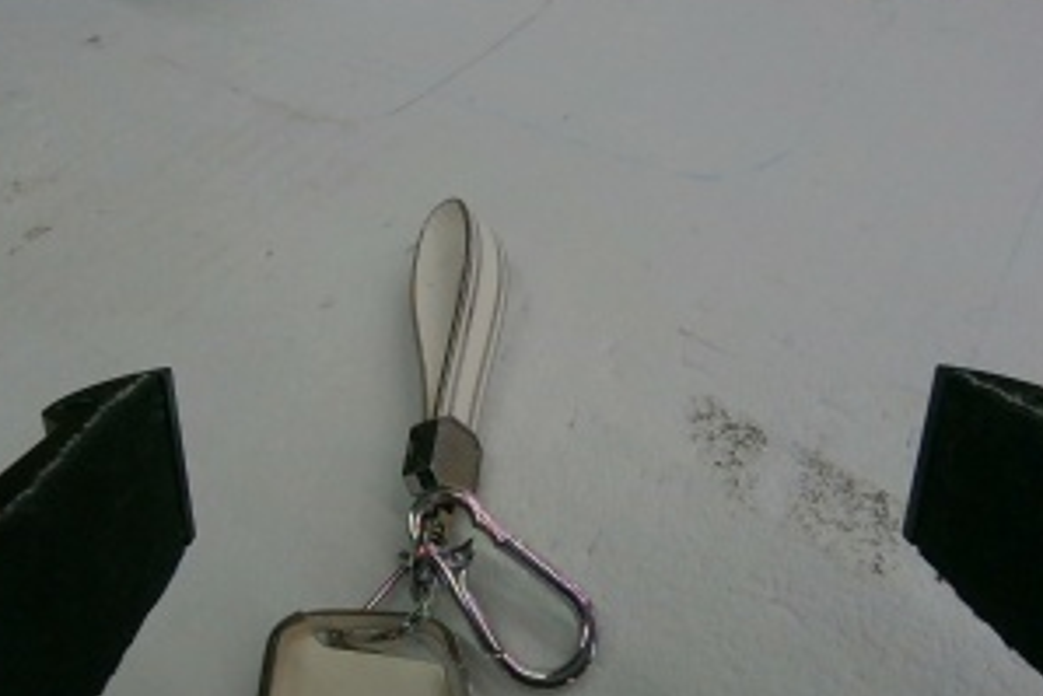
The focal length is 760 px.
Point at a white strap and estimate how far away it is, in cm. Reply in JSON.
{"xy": [456, 253], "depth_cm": 20.3}
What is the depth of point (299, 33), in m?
0.335
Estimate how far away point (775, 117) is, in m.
0.268
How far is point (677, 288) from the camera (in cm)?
21.5
